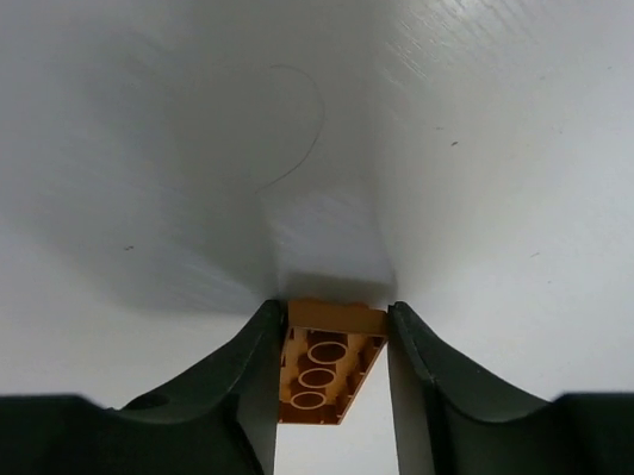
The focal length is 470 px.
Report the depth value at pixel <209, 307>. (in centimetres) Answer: It's 14.9 cm away.
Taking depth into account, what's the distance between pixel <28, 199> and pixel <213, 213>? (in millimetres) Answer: Close to 44 mm.
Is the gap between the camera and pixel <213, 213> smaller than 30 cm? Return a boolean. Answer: True
